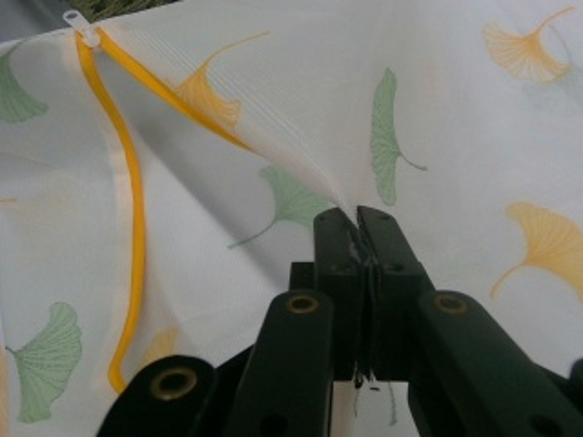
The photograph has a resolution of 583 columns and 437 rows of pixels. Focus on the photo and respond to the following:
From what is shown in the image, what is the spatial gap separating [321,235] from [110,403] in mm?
162

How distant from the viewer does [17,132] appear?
0.229 m

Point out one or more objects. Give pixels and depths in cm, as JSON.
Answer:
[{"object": "orange zipper", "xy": [133, 208], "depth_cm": 23.5}]

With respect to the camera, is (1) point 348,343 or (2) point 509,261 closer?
(1) point 348,343

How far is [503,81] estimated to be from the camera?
0.220m

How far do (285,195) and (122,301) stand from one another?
103 mm

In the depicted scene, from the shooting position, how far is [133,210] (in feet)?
0.772

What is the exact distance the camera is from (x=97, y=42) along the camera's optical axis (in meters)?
0.208

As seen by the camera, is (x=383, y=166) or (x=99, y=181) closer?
(x=383, y=166)

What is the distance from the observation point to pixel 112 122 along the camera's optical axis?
0.241m

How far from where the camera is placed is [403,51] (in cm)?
23.9

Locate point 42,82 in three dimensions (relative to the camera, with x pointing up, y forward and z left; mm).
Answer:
(70, 213, 128)

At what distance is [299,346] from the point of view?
0.061 metres

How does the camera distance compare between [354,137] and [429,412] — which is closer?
[429,412]

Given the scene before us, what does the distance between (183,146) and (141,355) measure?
0.120m

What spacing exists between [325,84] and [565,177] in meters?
0.137

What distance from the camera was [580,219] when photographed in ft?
0.604

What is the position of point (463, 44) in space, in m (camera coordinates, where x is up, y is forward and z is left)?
(0.106, 0.234, -0.105)
